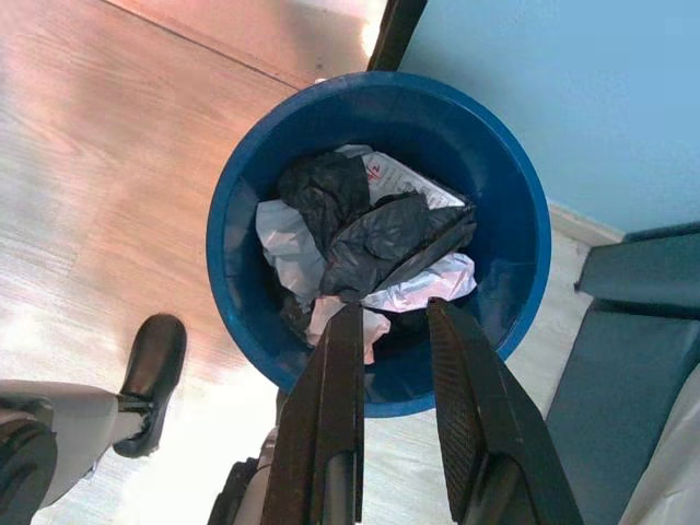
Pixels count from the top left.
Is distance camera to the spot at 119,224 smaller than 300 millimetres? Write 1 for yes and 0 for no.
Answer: 0
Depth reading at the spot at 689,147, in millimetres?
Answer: 378
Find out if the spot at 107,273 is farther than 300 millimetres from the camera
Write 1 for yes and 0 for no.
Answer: 1
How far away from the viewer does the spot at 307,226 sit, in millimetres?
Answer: 461
